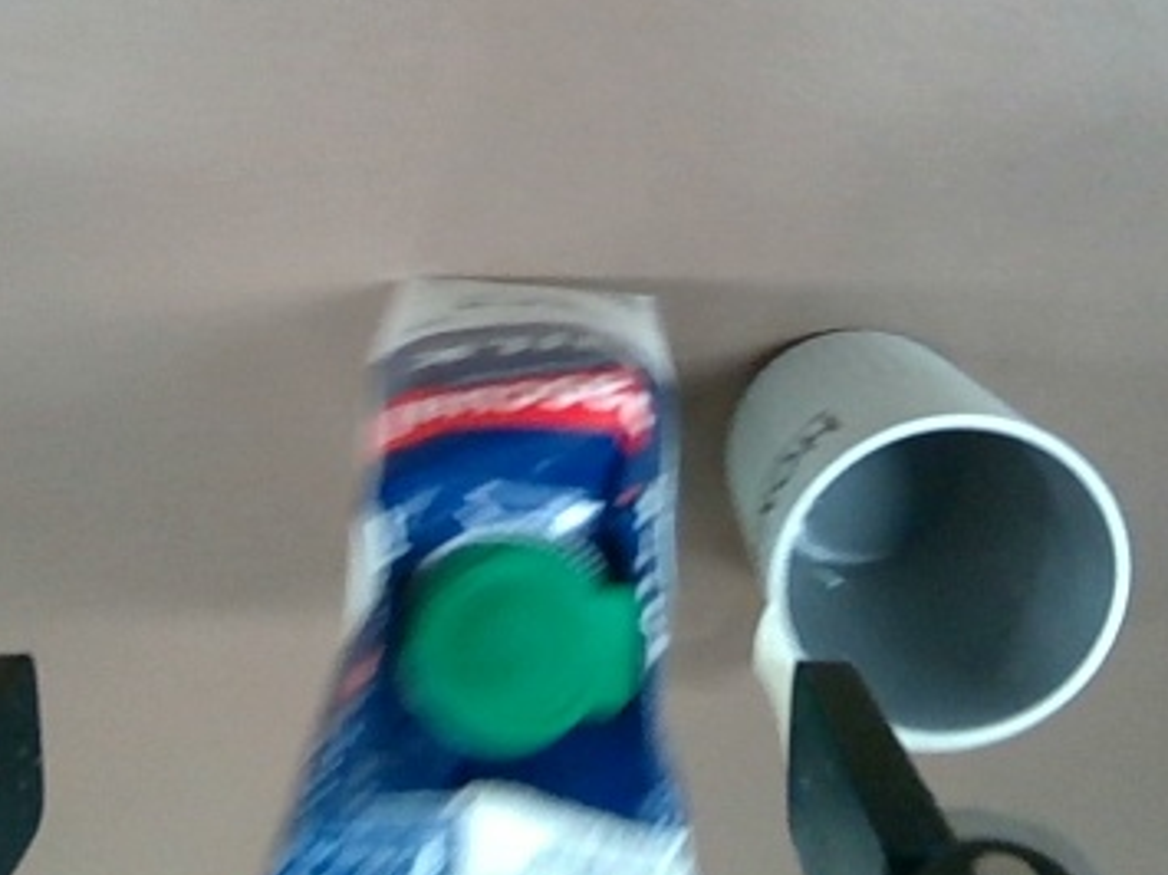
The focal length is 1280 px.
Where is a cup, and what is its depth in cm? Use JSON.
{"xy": [939, 544], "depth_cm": 36.7}
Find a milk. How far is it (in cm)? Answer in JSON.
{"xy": [505, 764], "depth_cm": 19.6}
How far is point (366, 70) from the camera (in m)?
0.368
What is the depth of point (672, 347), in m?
0.379
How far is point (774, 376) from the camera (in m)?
0.366
